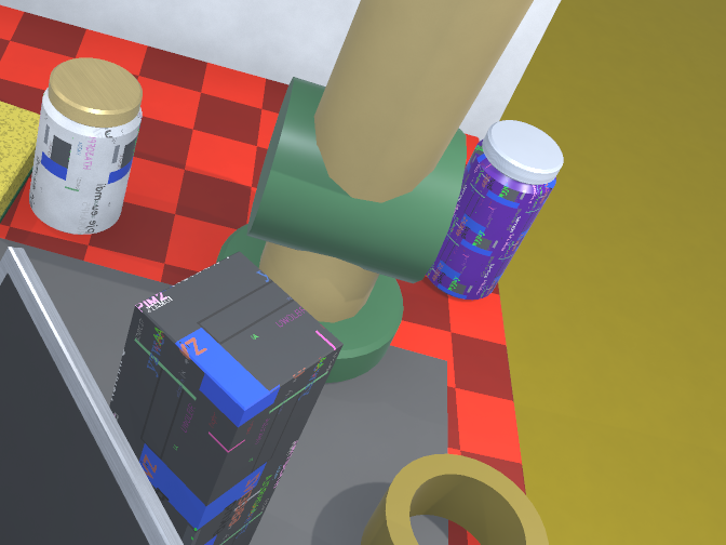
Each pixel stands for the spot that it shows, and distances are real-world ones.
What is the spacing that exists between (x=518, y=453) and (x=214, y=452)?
33.1 cm

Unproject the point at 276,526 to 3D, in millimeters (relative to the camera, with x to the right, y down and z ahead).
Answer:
(-54, 158, 641)

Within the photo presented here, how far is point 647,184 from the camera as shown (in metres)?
2.781

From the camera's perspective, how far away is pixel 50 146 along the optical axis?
70.9 centimetres

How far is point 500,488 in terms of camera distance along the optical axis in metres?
0.659

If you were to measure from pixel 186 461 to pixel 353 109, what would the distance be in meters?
0.222

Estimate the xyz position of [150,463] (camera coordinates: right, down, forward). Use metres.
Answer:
(-0.108, 0.097, 0.521)

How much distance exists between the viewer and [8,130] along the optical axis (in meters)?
0.775

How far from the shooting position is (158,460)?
20.29 inches

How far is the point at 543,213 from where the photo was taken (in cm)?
252.8

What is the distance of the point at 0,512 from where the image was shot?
0.466 m

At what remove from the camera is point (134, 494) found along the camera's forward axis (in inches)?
15.97

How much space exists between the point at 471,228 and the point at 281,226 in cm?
19.8

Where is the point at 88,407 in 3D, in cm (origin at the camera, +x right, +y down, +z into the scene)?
(-11.5, 5.6, 42.8)

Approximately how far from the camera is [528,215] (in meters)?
0.792
